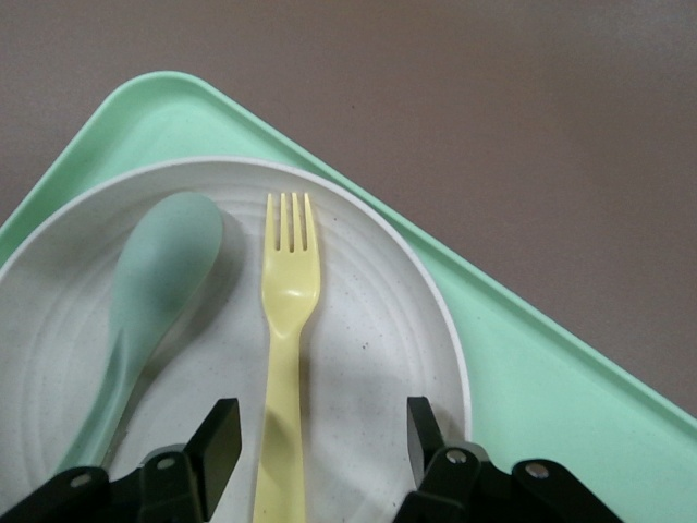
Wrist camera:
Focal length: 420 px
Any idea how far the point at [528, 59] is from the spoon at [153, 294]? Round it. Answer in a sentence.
The point at [528, 59] and the spoon at [153, 294] are 20cm apart.

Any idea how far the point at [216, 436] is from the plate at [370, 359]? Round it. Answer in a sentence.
The point at [216, 436] and the plate at [370, 359] are 7cm apart.

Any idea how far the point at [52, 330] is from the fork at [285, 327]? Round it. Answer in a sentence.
The point at [52, 330] and the fork at [285, 327] are 10cm apart.

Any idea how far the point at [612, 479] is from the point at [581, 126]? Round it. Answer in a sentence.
The point at [612, 479] and the point at [581, 126] are 16cm apart.

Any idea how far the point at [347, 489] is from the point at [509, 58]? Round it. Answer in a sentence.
The point at [347, 489] and the point at [509, 58] are 21cm apart.

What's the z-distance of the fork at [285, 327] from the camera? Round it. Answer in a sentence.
The depth of the fork at [285, 327] is 17cm.

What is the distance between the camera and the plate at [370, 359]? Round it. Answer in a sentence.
The plate at [370, 359] lies at roughly 18cm from the camera.

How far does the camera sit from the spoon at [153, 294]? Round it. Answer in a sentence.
The z-distance from the camera to the spoon at [153, 294] is 16cm.

